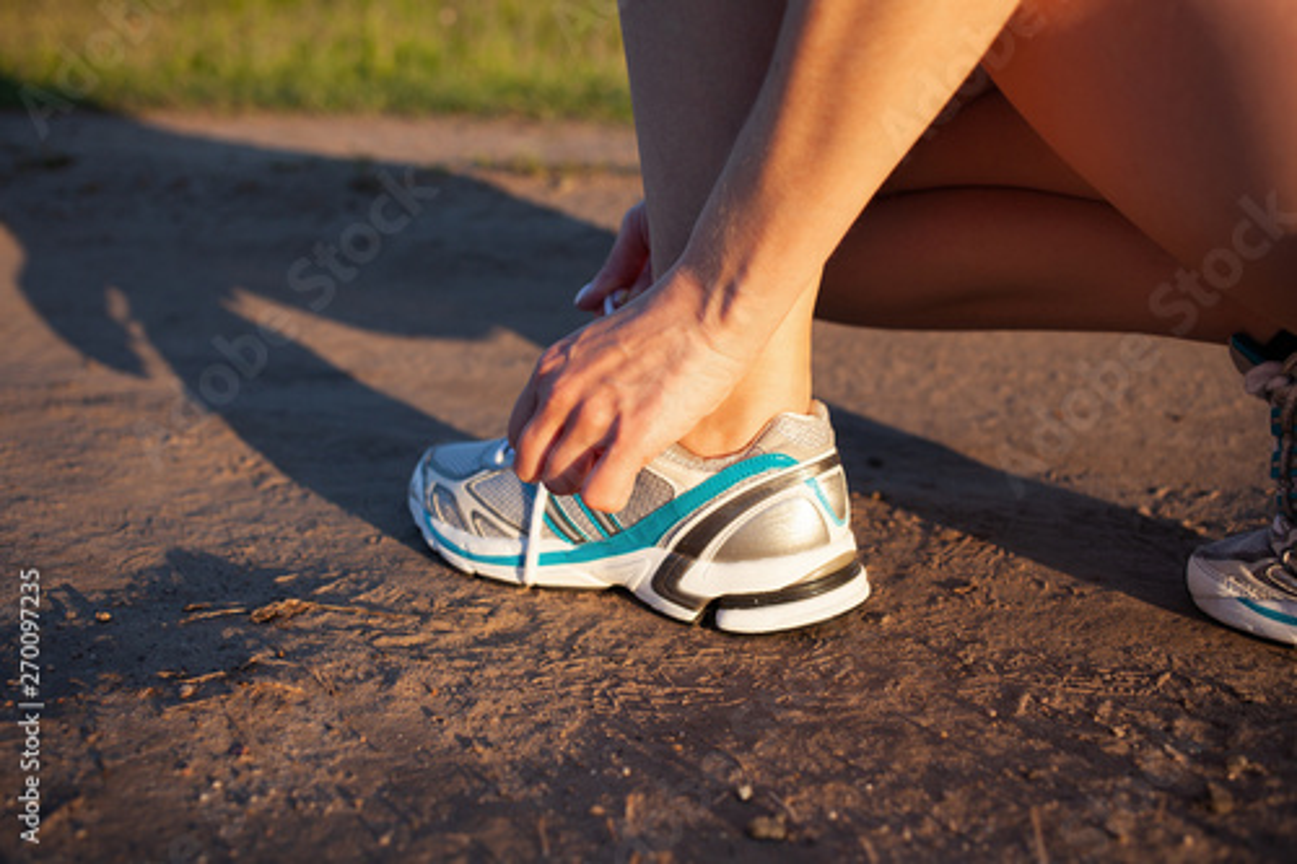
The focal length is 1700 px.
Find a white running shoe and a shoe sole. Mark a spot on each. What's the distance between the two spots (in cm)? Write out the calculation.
White running shoe: at (665, 528), depth ≈ 98.0 cm
Shoe sole: at (642, 564), depth ≈ 99.3 cm
Offset across the image ≈ 2.6 cm
Depth offset = 99.3 - 98.0 = 1.3 cm
Total distance = √(offset across the image² + depth offset²) = √(2.6² + 1.3²) = 2.9 cm
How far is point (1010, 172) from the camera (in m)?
1.038
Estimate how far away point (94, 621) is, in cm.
97.8
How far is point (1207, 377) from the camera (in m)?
1.396
